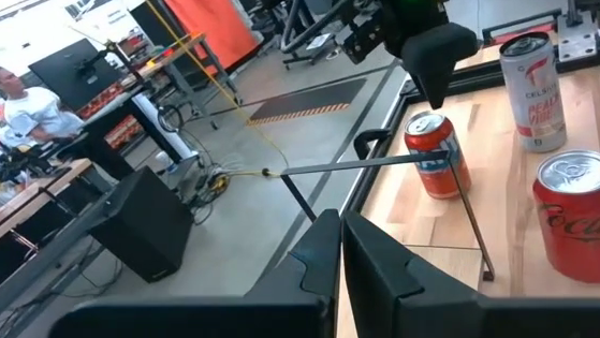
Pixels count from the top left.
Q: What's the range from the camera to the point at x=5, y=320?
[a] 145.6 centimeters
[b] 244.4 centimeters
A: [b]
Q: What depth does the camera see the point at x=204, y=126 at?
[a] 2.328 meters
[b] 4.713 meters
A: [b]
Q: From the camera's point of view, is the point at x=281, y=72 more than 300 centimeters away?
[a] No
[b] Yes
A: [b]
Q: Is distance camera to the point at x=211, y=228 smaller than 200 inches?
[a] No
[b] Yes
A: [b]
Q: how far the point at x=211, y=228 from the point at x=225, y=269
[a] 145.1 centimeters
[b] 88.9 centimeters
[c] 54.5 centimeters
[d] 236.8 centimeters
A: [c]
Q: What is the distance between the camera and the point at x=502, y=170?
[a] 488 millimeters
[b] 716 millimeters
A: [a]
